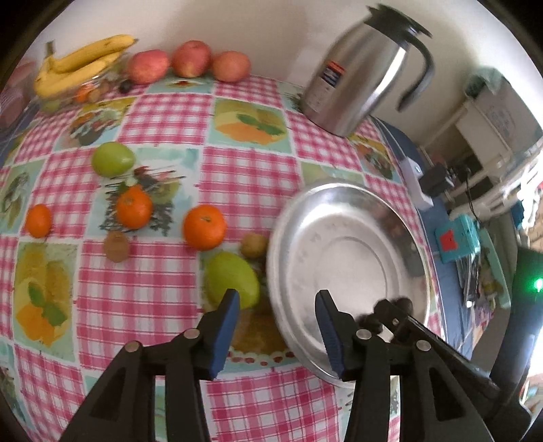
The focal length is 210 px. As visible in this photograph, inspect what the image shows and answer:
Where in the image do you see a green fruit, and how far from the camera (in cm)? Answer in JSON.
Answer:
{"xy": [232, 282], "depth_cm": 14.8}

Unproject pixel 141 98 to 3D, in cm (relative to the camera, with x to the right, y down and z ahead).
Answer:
(-20.7, -21.8, 21.8)

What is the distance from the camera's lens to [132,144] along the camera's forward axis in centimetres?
19.0

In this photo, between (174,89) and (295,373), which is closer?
(295,373)

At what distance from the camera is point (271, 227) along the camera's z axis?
21.4 cm

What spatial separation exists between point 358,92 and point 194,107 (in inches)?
9.87

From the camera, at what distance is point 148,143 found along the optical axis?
0.198m

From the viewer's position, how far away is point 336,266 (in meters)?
0.225

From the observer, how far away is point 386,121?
1.542ft

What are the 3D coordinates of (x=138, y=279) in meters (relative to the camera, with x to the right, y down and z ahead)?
(-0.119, 0.035, 0.150)

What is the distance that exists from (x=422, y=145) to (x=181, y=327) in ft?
2.591

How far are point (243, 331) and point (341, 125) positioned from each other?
1.136 feet

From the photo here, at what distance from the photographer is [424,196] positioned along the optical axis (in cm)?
32.6

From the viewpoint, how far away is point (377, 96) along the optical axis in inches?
10.02

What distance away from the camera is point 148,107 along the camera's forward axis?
0.707 ft

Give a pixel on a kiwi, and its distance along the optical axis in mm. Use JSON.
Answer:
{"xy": [116, 246], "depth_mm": 135}

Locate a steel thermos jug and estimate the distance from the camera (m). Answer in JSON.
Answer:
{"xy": [366, 74], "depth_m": 0.219}

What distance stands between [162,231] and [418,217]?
419mm

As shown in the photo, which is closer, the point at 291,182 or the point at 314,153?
the point at 291,182

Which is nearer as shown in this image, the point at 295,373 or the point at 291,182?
the point at 295,373

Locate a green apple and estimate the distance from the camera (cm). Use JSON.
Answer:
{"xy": [113, 158], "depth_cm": 15.0}
